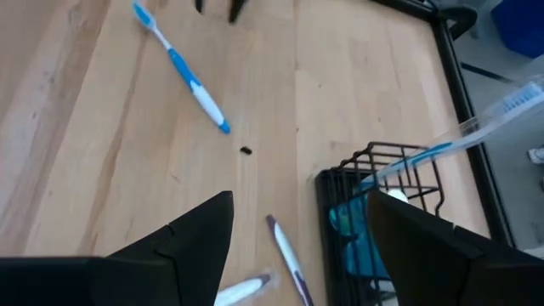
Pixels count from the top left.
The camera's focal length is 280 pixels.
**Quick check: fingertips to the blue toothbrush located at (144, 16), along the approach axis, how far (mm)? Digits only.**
250

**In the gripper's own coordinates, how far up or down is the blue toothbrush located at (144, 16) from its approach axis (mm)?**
94 up

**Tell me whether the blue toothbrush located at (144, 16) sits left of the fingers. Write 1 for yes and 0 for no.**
1

